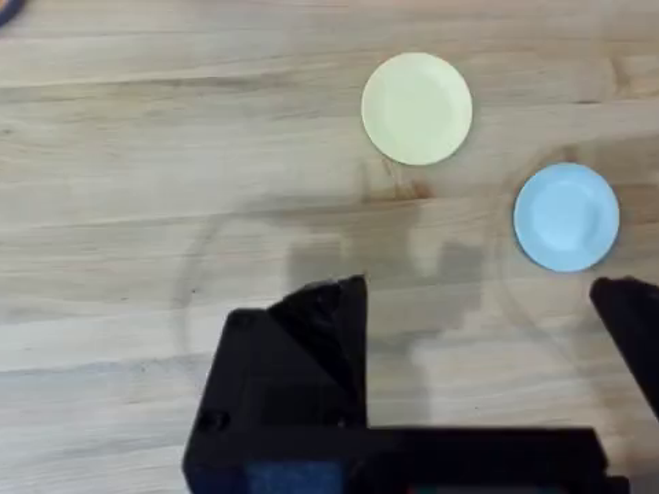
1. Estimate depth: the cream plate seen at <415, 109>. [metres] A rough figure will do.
The cream plate seen at <415, 109> sits about 0.51 metres away.
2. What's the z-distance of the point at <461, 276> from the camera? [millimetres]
Estimated at 518 millimetres.
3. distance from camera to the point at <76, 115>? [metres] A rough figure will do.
The point at <76, 115> sits about 0.51 metres away.
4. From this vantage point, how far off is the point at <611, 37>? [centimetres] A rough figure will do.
Maybe 52 centimetres.
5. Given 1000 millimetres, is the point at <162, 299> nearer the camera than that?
Yes
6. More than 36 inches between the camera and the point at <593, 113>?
No
